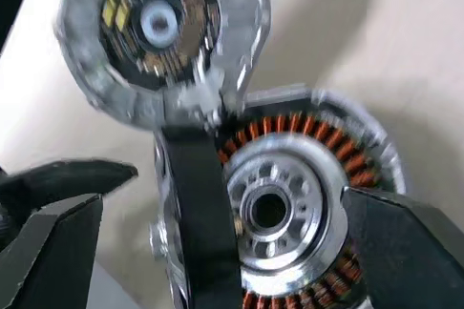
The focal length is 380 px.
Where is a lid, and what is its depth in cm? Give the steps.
Position in the image: (165, 18)
Endpoints: (57, 31), (267, 31)
Apparent size = 267 − 57 = 210 px
Actual size ≈ 8.6 cm
Distance from the camera = focal length × actual size ÷ apparent size = 380 × 8.6 ÷ 210 = 15.6 cm
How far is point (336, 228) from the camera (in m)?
0.132
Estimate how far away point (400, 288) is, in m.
0.078
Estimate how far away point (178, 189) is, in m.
0.113
